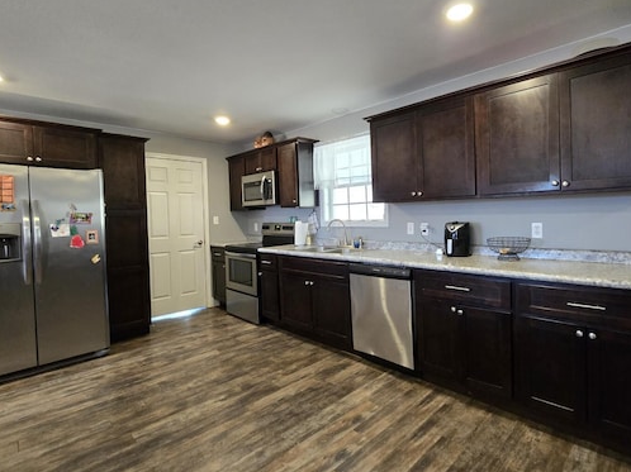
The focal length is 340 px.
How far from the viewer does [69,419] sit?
2.42 meters

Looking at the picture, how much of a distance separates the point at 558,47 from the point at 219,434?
11.2 feet

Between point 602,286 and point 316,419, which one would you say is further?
point 316,419

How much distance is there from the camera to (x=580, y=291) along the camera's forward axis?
68.6 inches

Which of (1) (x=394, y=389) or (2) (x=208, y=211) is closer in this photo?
(1) (x=394, y=389)

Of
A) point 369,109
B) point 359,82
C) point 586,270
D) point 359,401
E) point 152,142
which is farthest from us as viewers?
point 152,142

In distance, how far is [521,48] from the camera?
2.31 m

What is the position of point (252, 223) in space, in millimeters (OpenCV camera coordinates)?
(-948, -205, 5466)

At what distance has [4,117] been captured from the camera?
121 inches

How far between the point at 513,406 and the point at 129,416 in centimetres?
247

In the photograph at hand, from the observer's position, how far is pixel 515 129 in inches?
87.8

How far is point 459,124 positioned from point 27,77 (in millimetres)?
3397

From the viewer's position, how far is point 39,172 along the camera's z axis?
124 inches

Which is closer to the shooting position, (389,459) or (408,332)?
(389,459)

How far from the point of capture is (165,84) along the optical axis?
3008mm

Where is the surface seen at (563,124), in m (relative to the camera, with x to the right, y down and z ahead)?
(1.56, -0.70, 2.02)

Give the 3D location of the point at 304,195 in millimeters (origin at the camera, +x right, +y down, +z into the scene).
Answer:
(-110, -498, 4203)

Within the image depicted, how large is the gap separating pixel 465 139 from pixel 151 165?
12.9 ft

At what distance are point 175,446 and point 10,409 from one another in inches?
56.4

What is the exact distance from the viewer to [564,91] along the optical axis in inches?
78.7

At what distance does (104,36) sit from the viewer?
2214 millimetres

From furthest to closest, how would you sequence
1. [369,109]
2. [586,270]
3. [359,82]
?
[369,109] → [359,82] → [586,270]

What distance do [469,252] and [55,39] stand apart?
323 centimetres
